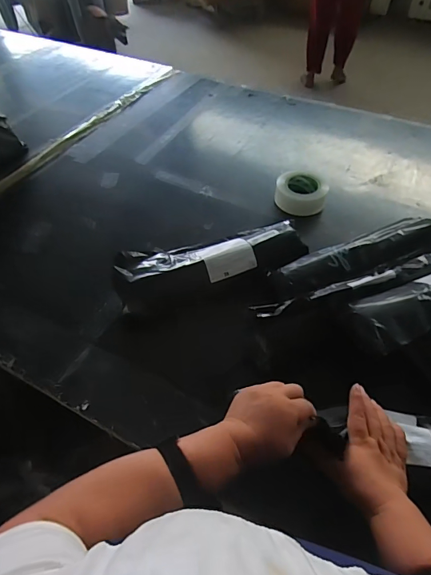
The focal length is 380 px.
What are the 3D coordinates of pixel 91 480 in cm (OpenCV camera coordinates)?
(-11.5, 18.1, 35.6)

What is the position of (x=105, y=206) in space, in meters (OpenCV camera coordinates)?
(-0.277, -0.205, 0.960)

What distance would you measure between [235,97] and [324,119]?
1.056 feet

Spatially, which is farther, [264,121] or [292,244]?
[264,121]

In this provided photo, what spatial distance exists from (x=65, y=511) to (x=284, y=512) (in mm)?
323

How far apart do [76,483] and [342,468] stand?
1.017 ft

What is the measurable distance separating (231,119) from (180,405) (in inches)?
36.45

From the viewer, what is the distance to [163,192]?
1.001 m

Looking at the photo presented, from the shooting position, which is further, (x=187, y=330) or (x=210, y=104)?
(x=210, y=104)

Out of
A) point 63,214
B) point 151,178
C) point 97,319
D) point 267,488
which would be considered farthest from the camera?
point 151,178

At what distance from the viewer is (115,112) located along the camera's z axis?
1.285 meters

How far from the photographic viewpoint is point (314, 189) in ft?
3.135

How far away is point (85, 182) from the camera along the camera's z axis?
3.336 ft

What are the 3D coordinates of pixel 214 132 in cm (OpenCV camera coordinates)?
(-0.4, -46.9, 115.7)

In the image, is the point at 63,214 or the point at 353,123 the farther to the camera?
the point at 353,123

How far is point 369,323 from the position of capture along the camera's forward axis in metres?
0.611

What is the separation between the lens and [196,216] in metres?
0.930

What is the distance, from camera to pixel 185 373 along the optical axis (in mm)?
715

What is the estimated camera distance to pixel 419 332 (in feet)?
2.031

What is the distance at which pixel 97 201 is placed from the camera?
970mm

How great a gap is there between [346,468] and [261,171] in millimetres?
806

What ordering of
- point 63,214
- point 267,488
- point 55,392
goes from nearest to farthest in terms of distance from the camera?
point 267,488 → point 55,392 → point 63,214

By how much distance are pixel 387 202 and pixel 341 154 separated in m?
0.231
